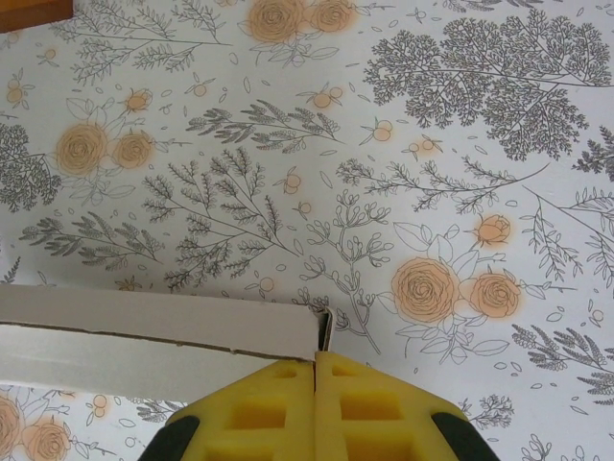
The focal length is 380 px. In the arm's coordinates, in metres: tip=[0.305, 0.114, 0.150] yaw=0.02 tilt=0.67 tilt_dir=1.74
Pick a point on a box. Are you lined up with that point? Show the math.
Box: at (144, 336)
Spot straight below the gripper: (339, 338)
Gap right in the picture: about -0.047 m
Gap up in the picture: about 0.009 m
Picture right, in the arm's axes = (cos(yaw), sin(yaw)) = (cos(0.02), sin(0.02)) = (1.000, 0.020)
Picture up, in the arm's axes = (-sin(yaw), cos(yaw)) = (-0.020, 1.000)
Move = gap right * picture right + gap up * picture up = -0.047 * (1.000, 0.020) + 0.009 * (-0.020, 1.000) = (-0.047, 0.008) m
Target = tip + move = (0.305, 0.114) + (-0.047, 0.008) = (0.258, 0.122) m
Distance to move = sqrt((-0.047)^2 + 0.008^2) = 0.048 m
Lined up (within 0.02 m)? 0.048 >= 0.02, so no
